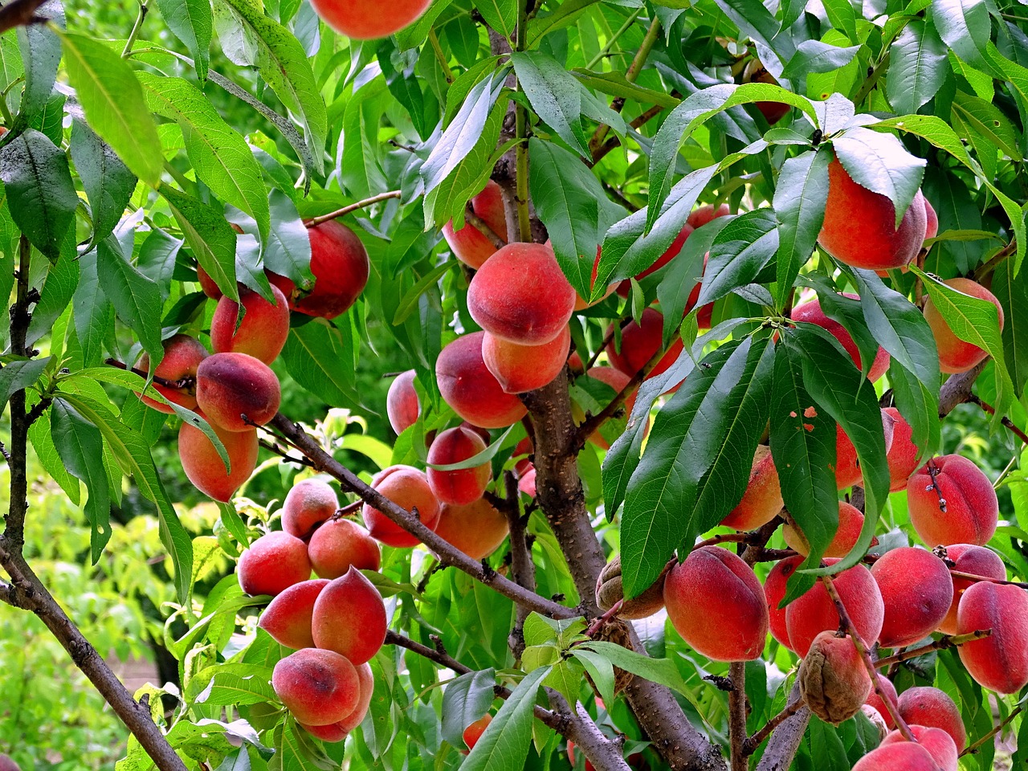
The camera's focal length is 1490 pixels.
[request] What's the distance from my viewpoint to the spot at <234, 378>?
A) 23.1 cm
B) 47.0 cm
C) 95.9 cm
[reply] C)
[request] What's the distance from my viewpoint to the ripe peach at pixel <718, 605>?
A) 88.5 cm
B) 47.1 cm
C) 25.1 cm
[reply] A)
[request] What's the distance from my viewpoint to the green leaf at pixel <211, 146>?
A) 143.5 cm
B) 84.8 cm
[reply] B)
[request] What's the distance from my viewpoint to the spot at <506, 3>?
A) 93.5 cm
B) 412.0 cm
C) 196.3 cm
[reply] A)
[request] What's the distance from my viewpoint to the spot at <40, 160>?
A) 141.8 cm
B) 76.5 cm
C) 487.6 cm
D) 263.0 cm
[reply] B)
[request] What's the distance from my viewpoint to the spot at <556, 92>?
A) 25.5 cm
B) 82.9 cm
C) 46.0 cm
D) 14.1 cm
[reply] B)
